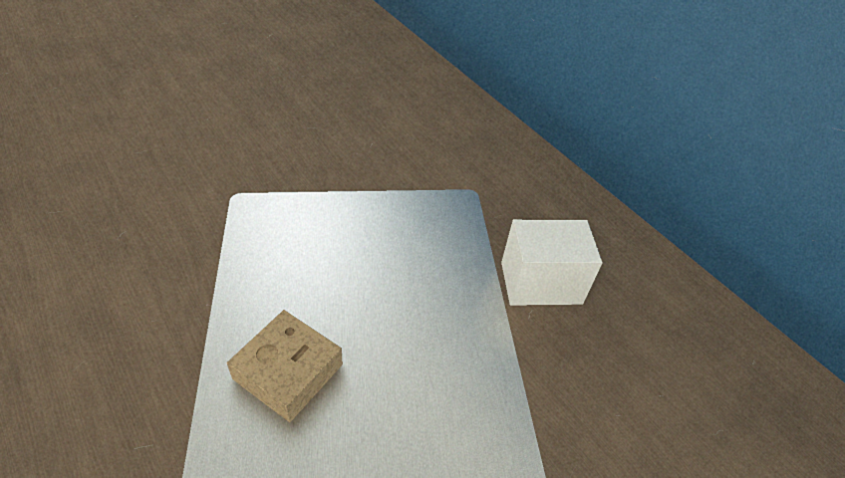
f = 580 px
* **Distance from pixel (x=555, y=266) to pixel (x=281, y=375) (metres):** 0.268
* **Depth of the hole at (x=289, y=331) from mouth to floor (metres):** 0.004
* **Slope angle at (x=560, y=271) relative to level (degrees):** 90
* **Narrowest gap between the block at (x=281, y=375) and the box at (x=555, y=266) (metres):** 0.180
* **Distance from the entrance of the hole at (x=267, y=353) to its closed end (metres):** 0.003
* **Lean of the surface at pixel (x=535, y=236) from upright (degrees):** 90
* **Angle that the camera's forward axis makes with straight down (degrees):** 42
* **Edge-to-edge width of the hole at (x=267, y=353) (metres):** 0.019
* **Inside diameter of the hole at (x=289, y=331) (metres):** 0.009
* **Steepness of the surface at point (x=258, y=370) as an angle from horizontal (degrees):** 0
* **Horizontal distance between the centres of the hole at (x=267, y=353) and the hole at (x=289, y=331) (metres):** 0.028
